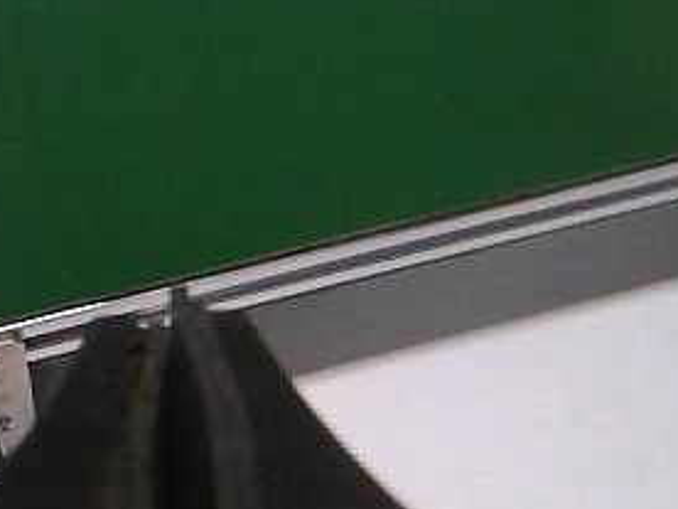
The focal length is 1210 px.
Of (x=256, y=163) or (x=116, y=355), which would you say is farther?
(x=256, y=163)

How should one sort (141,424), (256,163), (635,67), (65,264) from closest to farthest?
(141,424) → (65,264) → (256,163) → (635,67)

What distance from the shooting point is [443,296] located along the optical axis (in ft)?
1.463

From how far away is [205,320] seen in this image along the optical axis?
0.367 feet

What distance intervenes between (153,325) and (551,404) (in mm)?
332

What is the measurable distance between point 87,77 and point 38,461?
0.327 m

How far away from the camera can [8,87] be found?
391 mm

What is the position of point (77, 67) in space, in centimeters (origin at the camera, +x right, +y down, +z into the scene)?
(-8.8, -6.3, 39.8)

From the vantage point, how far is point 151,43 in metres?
0.408

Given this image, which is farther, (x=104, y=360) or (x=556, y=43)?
(x=556, y=43)

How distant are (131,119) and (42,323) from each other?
0.263 ft

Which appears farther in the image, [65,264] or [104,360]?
[65,264]

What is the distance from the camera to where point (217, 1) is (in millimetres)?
423

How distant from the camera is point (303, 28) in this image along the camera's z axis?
418mm

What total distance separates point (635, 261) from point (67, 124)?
0.699 ft

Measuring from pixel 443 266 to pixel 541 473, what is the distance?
7.1 centimetres

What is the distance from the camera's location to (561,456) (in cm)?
41.4

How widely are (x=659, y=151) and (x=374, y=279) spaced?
3.81 inches

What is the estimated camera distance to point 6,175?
36.9 centimetres

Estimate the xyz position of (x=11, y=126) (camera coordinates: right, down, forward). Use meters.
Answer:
(-0.106, -0.041, 0.381)

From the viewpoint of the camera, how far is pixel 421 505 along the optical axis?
399 millimetres

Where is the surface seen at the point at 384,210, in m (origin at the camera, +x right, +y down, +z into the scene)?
(0.014, -0.014, 0.374)

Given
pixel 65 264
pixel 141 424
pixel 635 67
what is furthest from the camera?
pixel 635 67
